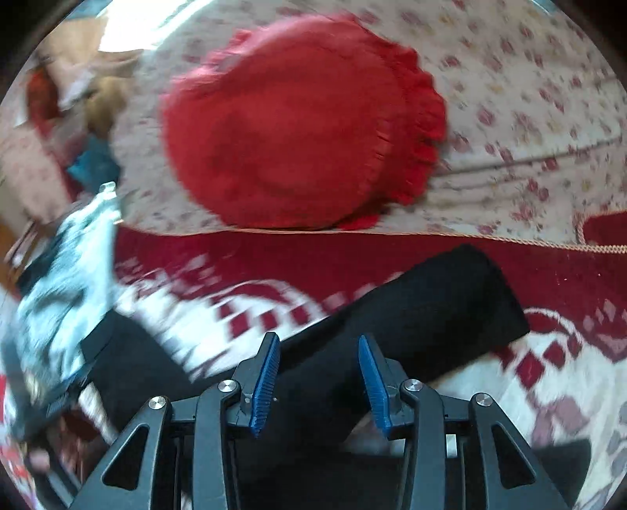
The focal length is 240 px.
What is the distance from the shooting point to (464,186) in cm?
27.1

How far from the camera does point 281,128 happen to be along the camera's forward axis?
22.6cm

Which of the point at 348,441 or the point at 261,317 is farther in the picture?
the point at 261,317

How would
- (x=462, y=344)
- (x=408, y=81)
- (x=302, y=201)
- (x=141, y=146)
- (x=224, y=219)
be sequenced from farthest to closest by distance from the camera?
(x=141, y=146), (x=224, y=219), (x=302, y=201), (x=408, y=81), (x=462, y=344)

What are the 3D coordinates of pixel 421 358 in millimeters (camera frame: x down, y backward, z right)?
(50, -133, 66)

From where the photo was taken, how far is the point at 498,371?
131 mm

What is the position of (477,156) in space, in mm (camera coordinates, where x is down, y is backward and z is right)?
(-160, -238, 215)

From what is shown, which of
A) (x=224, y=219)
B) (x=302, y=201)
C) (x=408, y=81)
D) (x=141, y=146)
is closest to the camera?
(x=408, y=81)

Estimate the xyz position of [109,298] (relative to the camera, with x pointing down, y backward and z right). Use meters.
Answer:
(0.044, -0.374, -0.439)

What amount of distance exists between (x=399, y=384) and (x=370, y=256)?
176 millimetres

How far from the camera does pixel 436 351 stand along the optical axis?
134 millimetres

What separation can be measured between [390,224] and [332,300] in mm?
173

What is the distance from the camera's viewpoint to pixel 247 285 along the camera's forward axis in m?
0.263

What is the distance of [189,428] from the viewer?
0.205 feet

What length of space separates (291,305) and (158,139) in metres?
0.579

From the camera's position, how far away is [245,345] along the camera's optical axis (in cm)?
21.4

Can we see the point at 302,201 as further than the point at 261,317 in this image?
Yes

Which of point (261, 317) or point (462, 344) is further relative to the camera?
point (261, 317)

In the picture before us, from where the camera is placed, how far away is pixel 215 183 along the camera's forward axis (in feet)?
1.007

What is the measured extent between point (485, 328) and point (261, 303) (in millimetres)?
203

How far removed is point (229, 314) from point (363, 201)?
0.203 m

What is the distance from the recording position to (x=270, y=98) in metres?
0.203

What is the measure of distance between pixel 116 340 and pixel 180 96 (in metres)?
0.345
